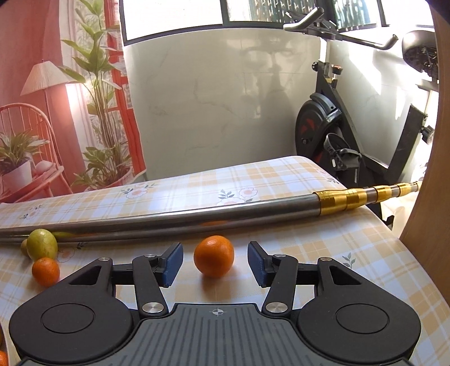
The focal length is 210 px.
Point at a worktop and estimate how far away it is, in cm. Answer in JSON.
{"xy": [351, 253], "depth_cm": 17.6}
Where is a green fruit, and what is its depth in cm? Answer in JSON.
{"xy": [41, 244], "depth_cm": 18.8}
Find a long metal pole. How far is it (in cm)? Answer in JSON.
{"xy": [197, 218], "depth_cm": 22.5}
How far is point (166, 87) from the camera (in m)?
1.110
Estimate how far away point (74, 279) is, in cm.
6.4
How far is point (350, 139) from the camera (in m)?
0.702
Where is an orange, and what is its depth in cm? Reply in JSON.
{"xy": [214, 256], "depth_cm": 17.0}
